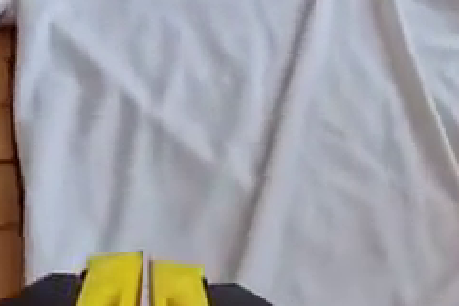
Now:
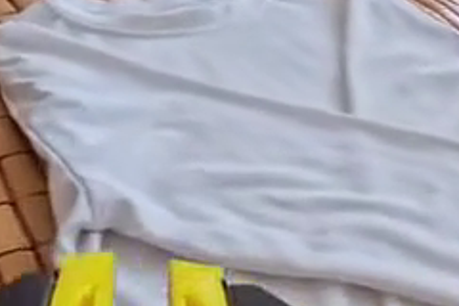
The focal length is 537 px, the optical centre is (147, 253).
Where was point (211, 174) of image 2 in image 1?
out of view
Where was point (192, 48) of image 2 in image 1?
out of view
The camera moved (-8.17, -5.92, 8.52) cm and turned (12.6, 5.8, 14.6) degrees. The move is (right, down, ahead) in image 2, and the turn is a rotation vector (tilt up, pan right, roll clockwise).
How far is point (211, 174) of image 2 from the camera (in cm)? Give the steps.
In image 1: out of view, so can't triangulate
Depth ~ 34.1 cm
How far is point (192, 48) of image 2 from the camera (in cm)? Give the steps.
In image 1: out of view, so can't triangulate
Depth ~ 44.5 cm
